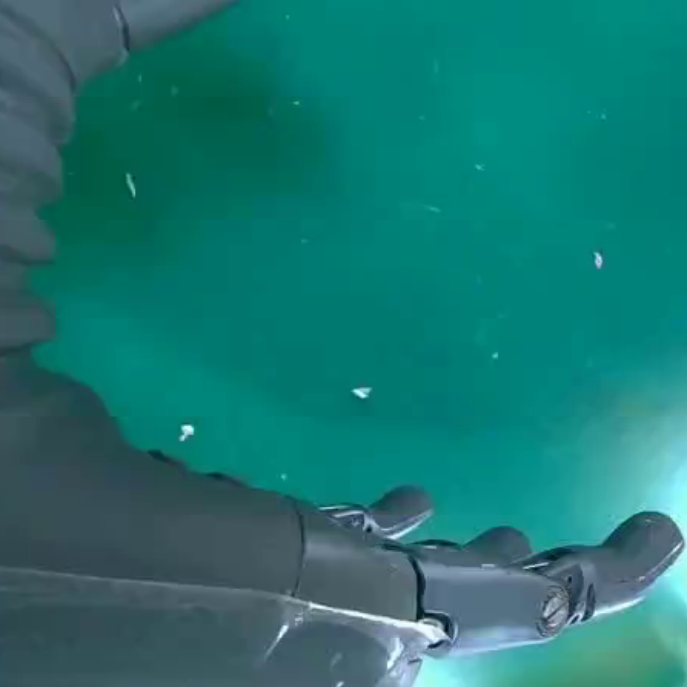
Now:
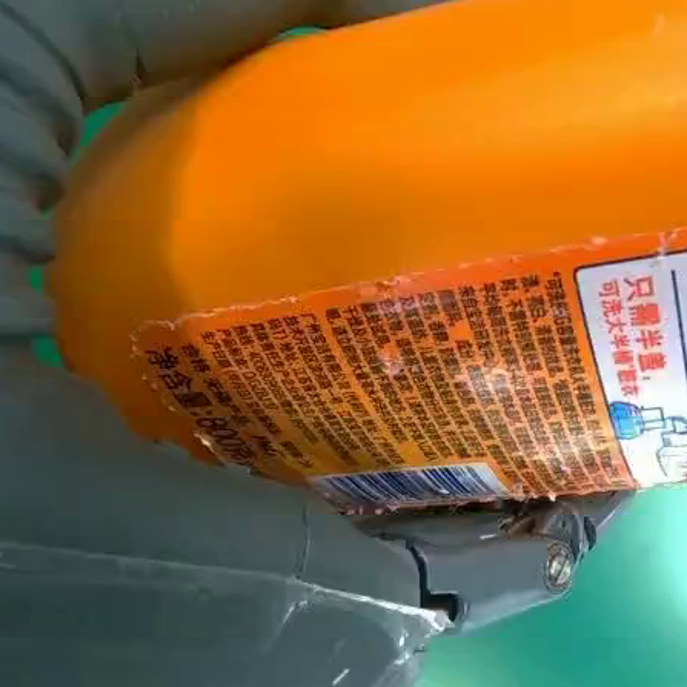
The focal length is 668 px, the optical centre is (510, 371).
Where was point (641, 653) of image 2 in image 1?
out of view
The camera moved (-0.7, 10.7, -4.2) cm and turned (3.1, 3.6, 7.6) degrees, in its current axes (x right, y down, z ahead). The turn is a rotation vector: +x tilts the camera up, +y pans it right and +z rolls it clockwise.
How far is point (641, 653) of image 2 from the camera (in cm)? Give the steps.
In image 1: out of view, so can't triangulate
Depth ≈ 52.1 cm
